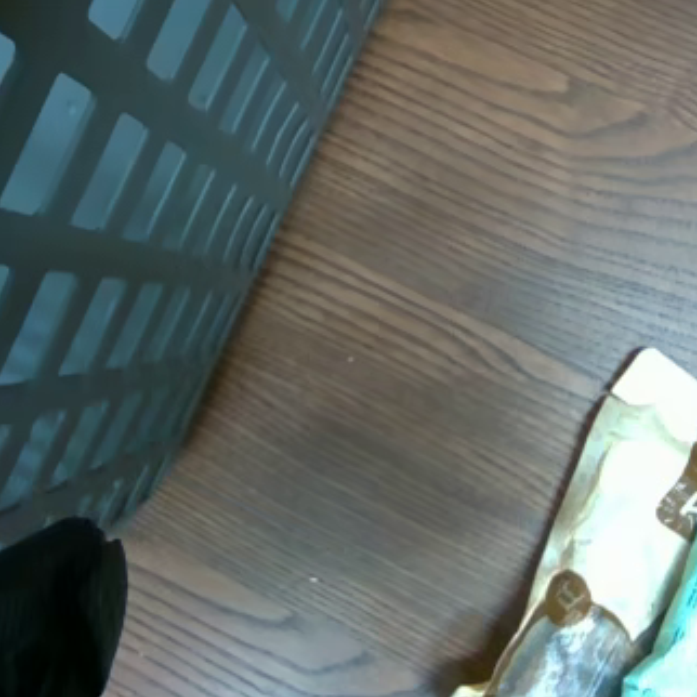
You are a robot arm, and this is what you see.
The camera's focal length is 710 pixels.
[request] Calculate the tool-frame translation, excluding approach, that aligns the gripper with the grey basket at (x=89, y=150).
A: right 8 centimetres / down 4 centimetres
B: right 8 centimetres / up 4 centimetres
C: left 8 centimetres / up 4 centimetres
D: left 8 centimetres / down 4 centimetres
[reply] C
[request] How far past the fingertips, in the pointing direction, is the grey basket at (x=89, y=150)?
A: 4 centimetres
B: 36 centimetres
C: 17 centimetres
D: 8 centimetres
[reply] D
